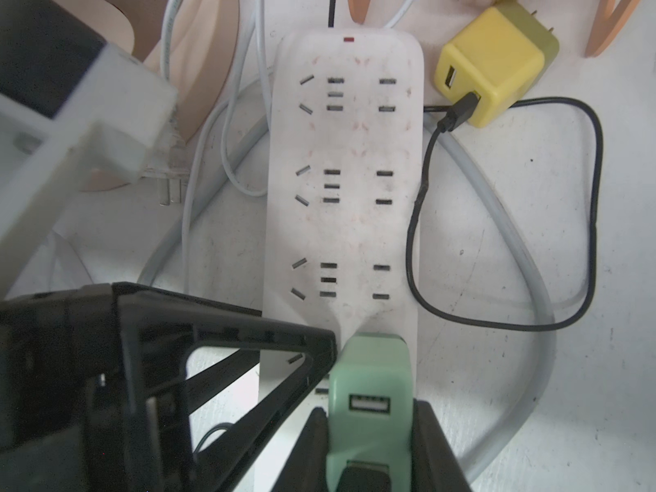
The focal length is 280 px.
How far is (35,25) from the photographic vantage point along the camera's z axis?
2.84 inches

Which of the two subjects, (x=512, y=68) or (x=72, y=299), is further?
(x=512, y=68)

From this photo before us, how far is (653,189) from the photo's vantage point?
0.461ft

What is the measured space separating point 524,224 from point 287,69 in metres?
0.146

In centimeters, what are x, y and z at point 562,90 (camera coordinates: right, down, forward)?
(13.2, -8.2, 15.3)

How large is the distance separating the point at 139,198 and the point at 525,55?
0.245m

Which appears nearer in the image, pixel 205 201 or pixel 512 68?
pixel 512 68

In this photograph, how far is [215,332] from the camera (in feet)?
0.292

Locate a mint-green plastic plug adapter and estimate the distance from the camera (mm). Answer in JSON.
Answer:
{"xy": [369, 374], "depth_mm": 78}

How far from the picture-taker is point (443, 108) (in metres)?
0.160

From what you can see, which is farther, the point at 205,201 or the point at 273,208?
the point at 205,201

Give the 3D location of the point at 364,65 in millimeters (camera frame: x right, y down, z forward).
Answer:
(18, -80, 133)

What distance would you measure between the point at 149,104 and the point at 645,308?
231mm

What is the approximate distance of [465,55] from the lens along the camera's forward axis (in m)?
0.139

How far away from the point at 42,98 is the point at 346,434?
0.114 meters

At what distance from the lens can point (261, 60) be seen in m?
0.171

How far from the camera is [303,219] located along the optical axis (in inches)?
5.19

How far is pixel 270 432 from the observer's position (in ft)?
0.331
